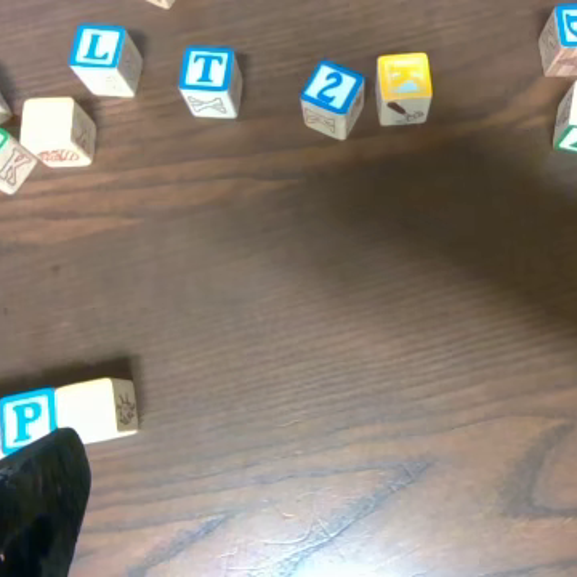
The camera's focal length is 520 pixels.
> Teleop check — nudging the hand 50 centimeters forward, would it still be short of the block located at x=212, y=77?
No
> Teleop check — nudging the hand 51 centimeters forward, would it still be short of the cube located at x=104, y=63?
No
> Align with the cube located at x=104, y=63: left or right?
Left
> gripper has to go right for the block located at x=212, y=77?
No
